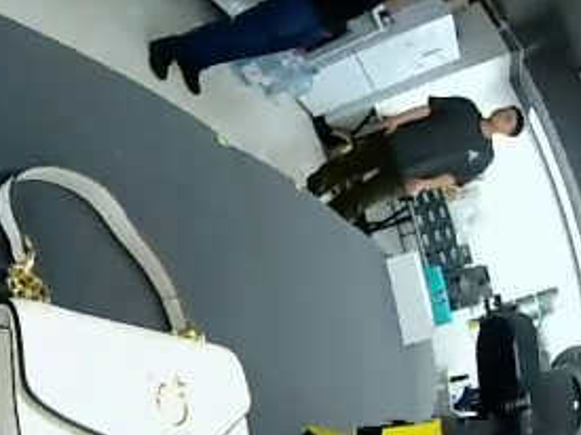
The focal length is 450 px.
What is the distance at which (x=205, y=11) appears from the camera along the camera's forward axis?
11.745 ft

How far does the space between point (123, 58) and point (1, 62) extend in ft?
6.728

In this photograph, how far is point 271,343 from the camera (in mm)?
522

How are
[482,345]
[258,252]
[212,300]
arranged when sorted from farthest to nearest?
[258,252]
[212,300]
[482,345]

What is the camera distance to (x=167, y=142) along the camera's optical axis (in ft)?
1.497

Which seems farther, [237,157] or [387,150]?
[387,150]

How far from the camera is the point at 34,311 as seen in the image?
18.6 cm

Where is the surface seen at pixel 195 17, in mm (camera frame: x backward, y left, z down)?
(-3289, 645, -1609)

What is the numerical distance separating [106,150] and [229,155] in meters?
0.248

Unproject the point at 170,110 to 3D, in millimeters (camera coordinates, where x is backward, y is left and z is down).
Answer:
(-486, 130, -123)

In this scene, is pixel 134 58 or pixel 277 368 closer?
pixel 277 368

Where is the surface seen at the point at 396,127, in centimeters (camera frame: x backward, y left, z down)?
(-325.9, -81.6, -66.8)

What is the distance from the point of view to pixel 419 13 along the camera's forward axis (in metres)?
4.316

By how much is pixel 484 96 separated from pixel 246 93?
3732mm

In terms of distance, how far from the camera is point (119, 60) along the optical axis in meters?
2.062

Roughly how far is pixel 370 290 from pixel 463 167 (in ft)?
7.785

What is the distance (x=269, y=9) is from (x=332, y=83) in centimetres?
268.5

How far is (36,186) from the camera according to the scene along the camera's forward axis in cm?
27.0

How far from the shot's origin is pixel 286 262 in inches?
25.54

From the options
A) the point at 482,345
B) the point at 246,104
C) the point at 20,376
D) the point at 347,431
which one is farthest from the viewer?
the point at 246,104

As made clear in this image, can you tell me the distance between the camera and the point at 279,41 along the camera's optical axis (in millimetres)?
2296

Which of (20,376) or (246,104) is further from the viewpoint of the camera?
(246,104)

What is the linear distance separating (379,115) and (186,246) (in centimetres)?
555.0
